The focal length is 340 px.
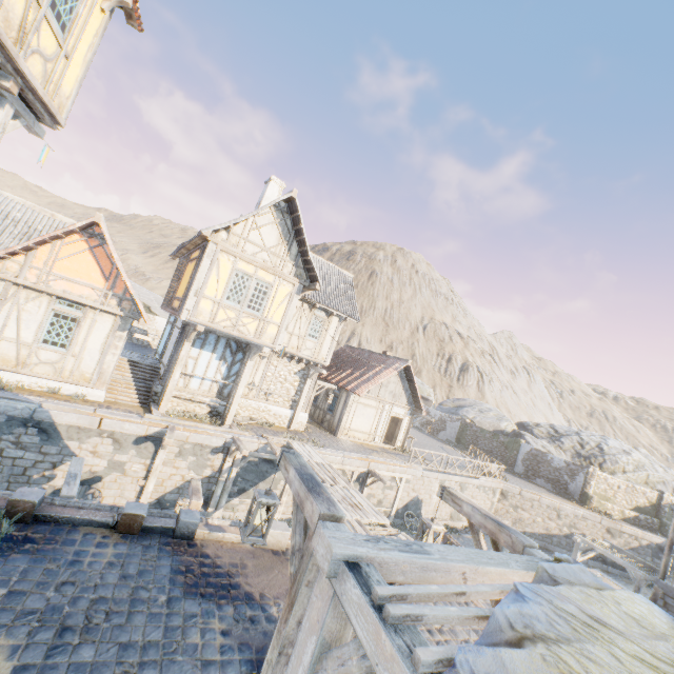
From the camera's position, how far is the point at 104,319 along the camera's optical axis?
12625 millimetres

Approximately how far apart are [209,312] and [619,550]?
81.5 feet

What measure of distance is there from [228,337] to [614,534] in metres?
30.1

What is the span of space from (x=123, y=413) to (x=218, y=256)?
6.64 m

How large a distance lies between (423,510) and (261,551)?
637 inches

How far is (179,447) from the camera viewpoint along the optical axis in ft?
41.6

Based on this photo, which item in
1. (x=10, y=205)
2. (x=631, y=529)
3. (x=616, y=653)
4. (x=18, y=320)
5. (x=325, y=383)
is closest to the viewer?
(x=616, y=653)

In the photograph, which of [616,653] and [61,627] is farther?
[61,627]

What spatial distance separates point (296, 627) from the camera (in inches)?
114

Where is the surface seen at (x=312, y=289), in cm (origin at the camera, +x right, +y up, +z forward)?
(-106, 204, 1438)

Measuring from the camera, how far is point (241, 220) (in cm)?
1227

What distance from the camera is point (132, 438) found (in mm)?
11820

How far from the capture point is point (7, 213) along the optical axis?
13.7 m

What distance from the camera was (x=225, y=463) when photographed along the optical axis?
13.5 meters

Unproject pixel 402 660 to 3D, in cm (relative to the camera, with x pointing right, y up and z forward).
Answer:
(32, -160, 166)

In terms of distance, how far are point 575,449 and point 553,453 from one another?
171 inches

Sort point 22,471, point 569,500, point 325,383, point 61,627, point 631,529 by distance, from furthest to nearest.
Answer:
1. point 569,500
2. point 631,529
3. point 325,383
4. point 22,471
5. point 61,627

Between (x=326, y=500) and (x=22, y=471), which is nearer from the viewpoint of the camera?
(x=326, y=500)

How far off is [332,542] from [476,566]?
4.49ft

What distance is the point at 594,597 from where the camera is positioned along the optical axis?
9.15ft

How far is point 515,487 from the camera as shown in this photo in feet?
81.1

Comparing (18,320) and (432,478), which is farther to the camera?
(432,478)

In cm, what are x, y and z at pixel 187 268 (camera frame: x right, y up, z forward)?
(-658, 305, 1489)
